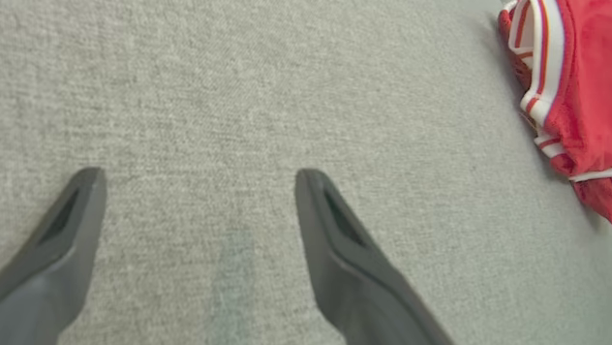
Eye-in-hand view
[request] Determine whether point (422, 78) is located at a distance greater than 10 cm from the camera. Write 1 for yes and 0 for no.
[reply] 1
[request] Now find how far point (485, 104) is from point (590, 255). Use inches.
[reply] 4.8 in
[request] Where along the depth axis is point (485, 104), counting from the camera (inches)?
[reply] 11.2 in
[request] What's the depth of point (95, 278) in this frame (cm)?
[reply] 8.2 cm
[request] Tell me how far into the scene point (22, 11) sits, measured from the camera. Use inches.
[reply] 3.4 in
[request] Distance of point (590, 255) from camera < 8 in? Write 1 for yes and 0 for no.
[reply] 0
